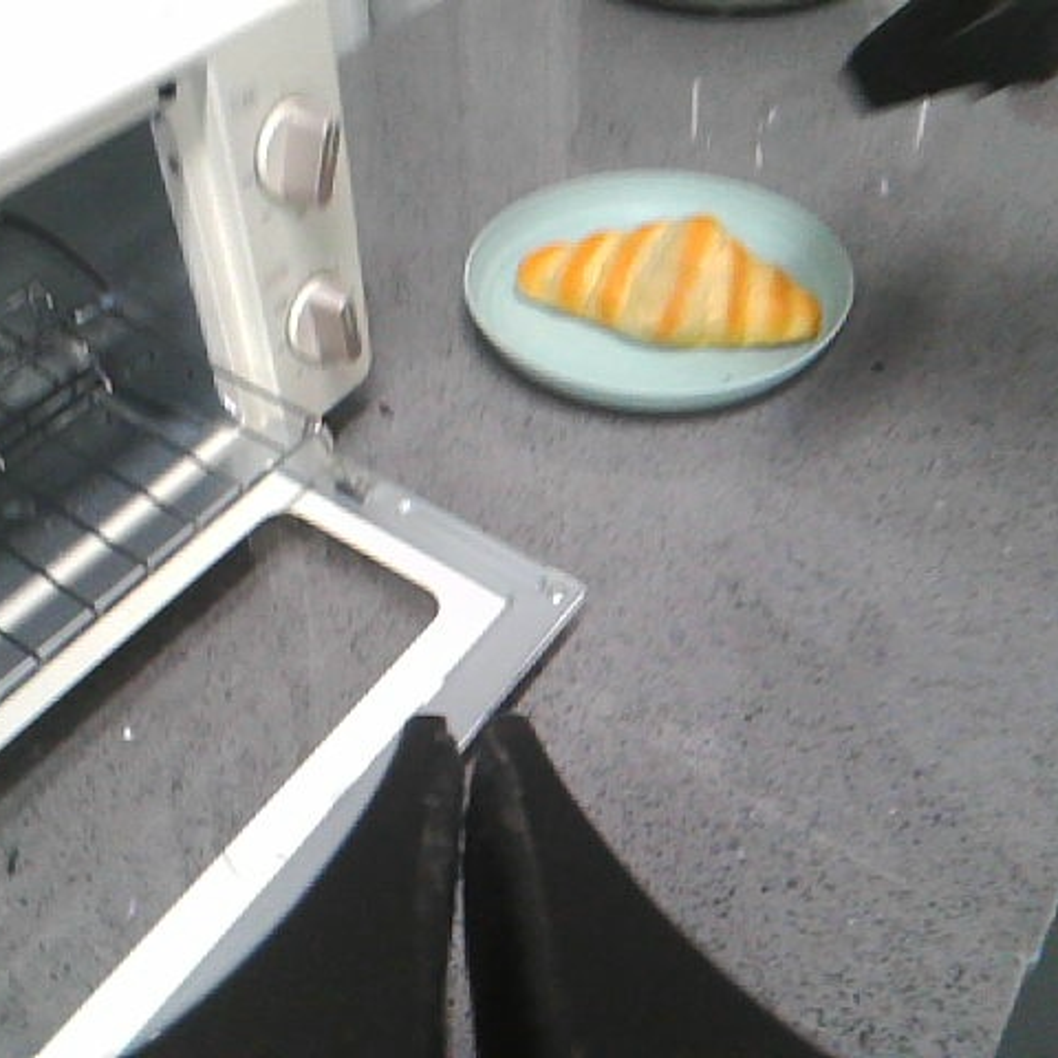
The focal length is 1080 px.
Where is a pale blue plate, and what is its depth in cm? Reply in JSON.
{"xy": [576, 358], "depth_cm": 55.4}
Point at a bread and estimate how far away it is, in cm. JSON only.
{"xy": [668, 281], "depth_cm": 54.2}
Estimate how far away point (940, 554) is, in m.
0.455
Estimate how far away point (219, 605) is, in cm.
45.2
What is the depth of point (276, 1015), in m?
0.064
